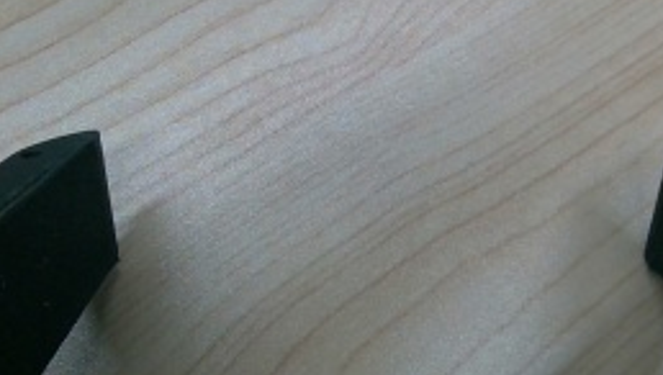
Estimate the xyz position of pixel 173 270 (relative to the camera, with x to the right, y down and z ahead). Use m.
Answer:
(-0.027, 0.014, 0.098)

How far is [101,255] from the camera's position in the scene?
8.4 cm

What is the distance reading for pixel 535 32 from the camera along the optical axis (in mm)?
114

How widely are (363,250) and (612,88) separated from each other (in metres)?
0.06

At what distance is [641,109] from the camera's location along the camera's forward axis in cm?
10.8

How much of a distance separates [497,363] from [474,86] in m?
0.05

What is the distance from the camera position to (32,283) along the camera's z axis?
0.220 ft

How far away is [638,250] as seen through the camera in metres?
0.10

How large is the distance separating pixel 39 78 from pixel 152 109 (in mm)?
25

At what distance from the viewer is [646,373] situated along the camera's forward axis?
0.301 ft

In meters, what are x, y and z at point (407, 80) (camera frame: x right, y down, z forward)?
(0.015, -0.021, 0.110)

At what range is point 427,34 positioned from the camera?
0.374ft

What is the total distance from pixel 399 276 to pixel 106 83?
2.69 inches

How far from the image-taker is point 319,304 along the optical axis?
96 mm

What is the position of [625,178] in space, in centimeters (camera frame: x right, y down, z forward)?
(5.5, -0.2, 10.3)

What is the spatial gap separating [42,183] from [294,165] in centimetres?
4.6

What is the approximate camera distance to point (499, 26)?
0.377 feet
